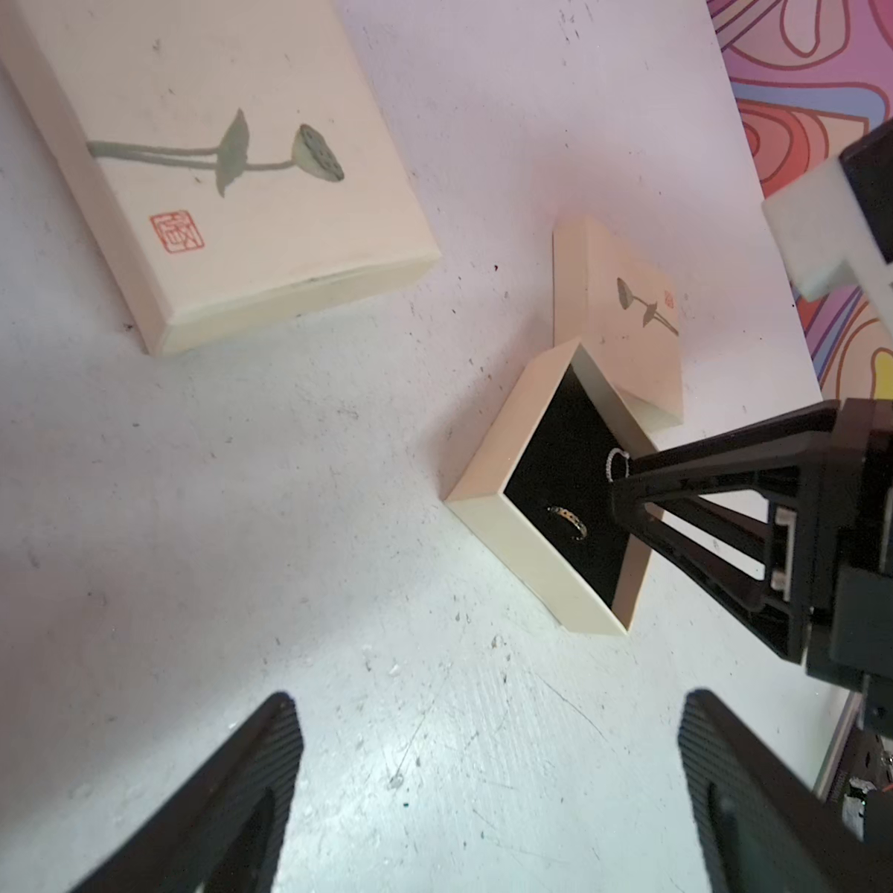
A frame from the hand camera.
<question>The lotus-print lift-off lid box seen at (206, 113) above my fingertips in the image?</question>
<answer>Yes.</answer>
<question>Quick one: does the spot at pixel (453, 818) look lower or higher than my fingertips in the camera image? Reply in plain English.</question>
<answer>In the camera image, the spot at pixel (453, 818) appears lower than the fingertips.</answer>
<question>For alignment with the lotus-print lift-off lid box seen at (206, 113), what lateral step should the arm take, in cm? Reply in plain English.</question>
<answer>To line the gripper up with the lotus-print lift-off lid box seen at (206, 113), it needs to move 7.1 cm to the left.</answer>
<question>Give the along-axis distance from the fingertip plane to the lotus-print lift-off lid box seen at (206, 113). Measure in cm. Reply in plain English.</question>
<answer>Ignoring sideways offset, the lotus-print lift-off lid box seen at (206, 113) is ahead of the fingertips along the gripper's pointing direction by 8.3 cm.</answer>
